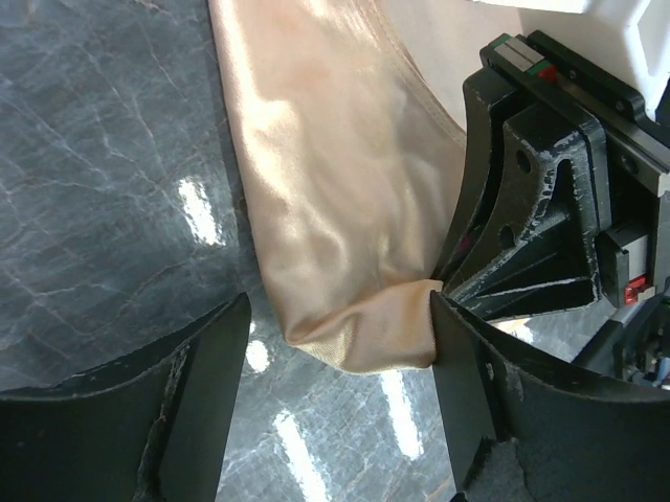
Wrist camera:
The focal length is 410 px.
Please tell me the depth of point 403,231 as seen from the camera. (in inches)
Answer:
Depth: 7.4 inches.
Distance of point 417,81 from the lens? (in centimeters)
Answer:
Its depth is about 18.7 centimeters.
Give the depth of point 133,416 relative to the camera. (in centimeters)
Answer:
The depth is 6.7 centimeters.
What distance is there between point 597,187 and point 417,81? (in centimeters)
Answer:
Roughly 9.8 centimeters.
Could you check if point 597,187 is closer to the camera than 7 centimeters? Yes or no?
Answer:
No.
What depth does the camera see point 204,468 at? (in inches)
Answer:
4.0 inches, roughly.
